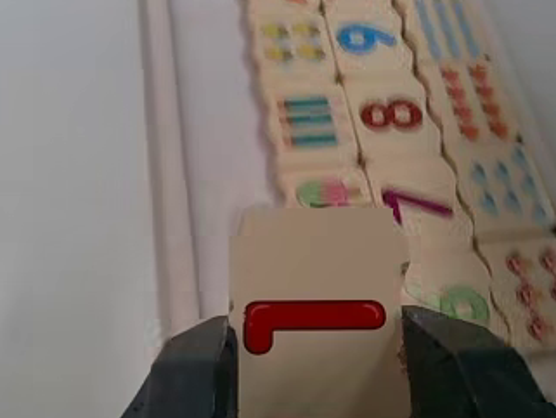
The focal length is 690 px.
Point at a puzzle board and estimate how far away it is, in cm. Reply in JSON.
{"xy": [329, 71], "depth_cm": 23.9}
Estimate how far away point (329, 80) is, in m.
0.24
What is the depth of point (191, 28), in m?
0.25
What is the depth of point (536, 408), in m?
0.07
